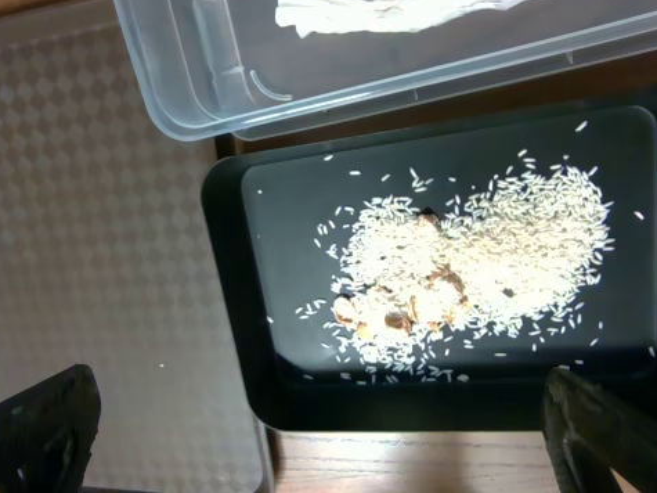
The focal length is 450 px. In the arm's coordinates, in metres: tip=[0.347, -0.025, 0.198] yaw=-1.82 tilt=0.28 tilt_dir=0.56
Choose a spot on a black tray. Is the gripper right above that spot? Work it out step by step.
Black tray: pixel (652, 140)
Where the gripper would land: (381, 223)
Offset right in the picture ≈ 0.147 m
Offset up in the picture ≈ 0.054 m
Picture right, in the arm's axes = (cos(yaw), sin(yaw)) = (cos(-1.82), sin(-1.82)) = (-0.247, -0.969)
Picture up, in the arm's axes = (-sin(yaw), cos(yaw)) = (0.969, -0.247)
Move = offset right · picture right + offset up · picture up = 0.147 · (-0.247, -0.969) + 0.054 · (0.969, -0.247) = (0.016, -0.156) m
New position = tip + move = (0.347, -0.025) + (0.016, -0.156) = (0.363, -0.181) m
Length of the move = √(0.016² + (-0.156)²) = 0.157 m
Lined up (within 0.02 m)? 0.157 ≥ 0.02, so no
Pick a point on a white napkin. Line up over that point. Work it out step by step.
White napkin: pixel (322, 17)
Where the gripper would land: (381, 223)
Offset right in the picture ≈ -0.034 m
Offset up in the picture ≈ 0.119 m
Picture right, in the arm's axes = (cos(yaw), sin(yaw)) = (cos(-1.82), sin(-1.82)) = (-0.247, -0.969)
Picture up, in the arm's axes = (-sin(yaw), cos(yaw)) = (0.969, -0.247)
Move = offset right · picture right + offset up · picture up = -0.034 · (-0.247, -0.969) + 0.119 · (0.969, -0.247) = (0.124, 0.004) m
New position = tip + move = (0.347, -0.025) + (0.124, 0.004) = (0.471, -0.021) m
Length of the move = √(0.124² + 0.004²) = 0.124 m
Lined up before moving (within 0.02 m)? 0.124 ≥ 0.02, so no
